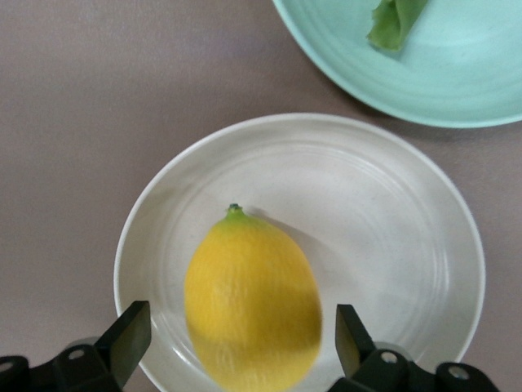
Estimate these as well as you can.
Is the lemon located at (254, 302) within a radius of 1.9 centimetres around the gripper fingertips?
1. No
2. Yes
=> 1
